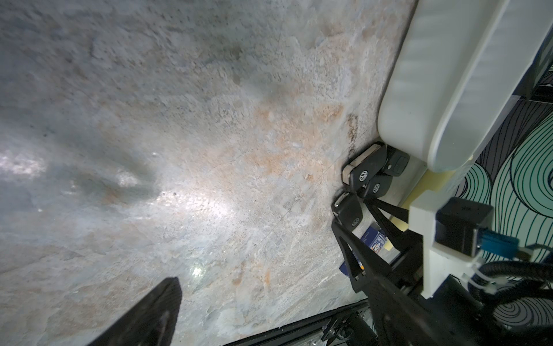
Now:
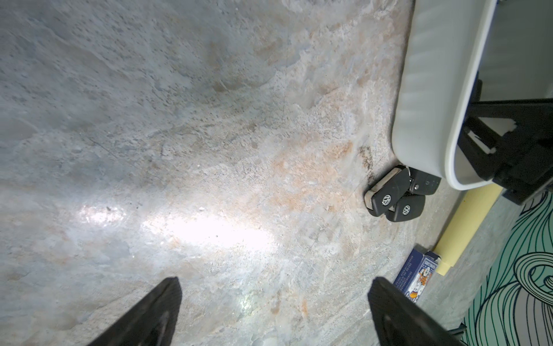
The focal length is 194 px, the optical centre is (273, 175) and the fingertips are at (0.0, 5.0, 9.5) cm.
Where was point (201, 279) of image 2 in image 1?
[150, 246]
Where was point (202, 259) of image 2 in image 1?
[153, 221]
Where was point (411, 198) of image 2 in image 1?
[381, 177]
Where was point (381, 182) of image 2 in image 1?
[360, 157]
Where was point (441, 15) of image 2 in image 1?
out of view
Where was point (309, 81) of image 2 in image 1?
[314, 10]
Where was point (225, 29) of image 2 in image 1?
out of view
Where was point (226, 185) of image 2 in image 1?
[192, 127]
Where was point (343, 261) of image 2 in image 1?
[310, 234]
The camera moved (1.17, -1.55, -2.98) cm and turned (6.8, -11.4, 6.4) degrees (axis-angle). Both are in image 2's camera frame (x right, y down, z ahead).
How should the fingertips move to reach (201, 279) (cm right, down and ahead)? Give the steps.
Match in image 1: (150, 246)
Lens distortion: small
Corrected for the turn = (150, 246) rotated by (-6.8, 11.4, -6.4) degrees = (203, 276)
Disparity in y = 276 - 279 = -3 px, too small to triangulate
Depth by eye ≈ 16.7 cm
Right of the camera ≈ -6.2 cm
Down from the camera ≈ 8.4 cm
Offset = (right, down, depth) - fingertips = (-6.2, 8.4, 16.7) - (0.0, 5.0, 9.5) = (-6.2, 3.4, 7.2) cm
Between the fingers? no
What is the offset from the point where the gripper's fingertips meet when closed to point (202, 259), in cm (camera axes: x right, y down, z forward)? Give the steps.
Match in image 1: (153, 221)
Lens distortion: small
Corrected for the turn = (153, 221) rotated by (-6.8, 11.4, -6.4) degrees = (204, 251)
Disparity in y = 251 - 259 = -8 px, too small to triangulate
Depth by eye ≈ 16.2 cm
Right of the camera ≈ -5.9 cm
Down from the camera ≈ 6.5 cm
Offset = (right, down, depth) - fingertips = (-5.9, 6.5, 16.2) - (0.0, 5.0, 9.5) = (-5.9, 1.5, 6.7) cm
Between the fingers? no
